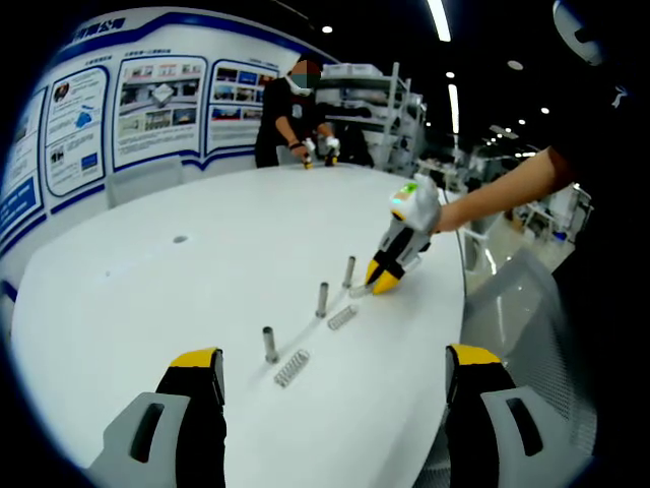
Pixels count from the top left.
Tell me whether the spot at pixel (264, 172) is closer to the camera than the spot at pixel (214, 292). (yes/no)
No
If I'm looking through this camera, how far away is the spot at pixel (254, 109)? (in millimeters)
2065 millimetres
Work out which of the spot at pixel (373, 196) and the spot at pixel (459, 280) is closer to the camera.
The spot at pixel (459, 280)
